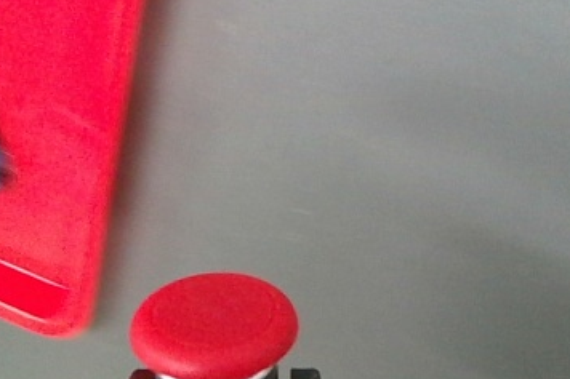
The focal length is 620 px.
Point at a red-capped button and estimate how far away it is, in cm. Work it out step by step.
Position in the image: (208, 330)
Edge pixels: (130, 330), (297, 330)
Size in pixels = 297 - 130 = 167 px
Physical size ≈ 3.8 cm
Distance from the camera = focal length × physical size / size in pixels = 620 × 3.8 / 167 = 14.1 cm
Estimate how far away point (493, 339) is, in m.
0.378
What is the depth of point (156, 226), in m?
0.413
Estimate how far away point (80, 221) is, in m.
0.428
